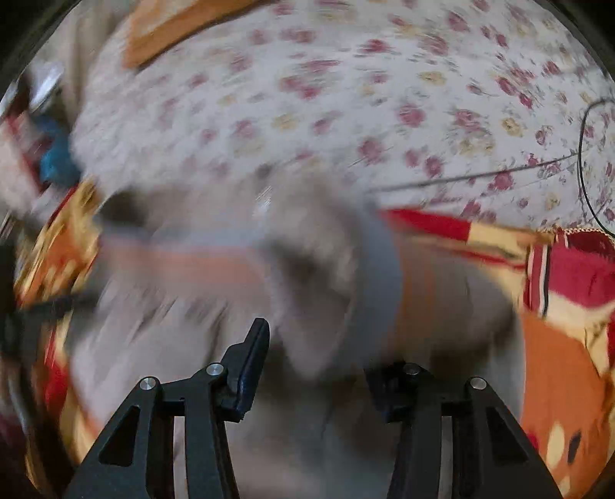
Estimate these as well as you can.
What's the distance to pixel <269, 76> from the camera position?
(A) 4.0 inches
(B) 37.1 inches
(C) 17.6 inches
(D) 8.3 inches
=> D
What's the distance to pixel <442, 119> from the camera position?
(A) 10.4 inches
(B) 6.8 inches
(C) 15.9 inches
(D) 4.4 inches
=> B
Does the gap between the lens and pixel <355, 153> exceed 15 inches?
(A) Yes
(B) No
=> B
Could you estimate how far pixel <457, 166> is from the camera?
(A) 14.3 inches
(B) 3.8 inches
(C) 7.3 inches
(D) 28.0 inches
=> C
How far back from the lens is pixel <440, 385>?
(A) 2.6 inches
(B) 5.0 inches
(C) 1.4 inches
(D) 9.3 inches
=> A
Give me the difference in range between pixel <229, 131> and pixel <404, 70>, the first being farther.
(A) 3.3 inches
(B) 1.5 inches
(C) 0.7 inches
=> A
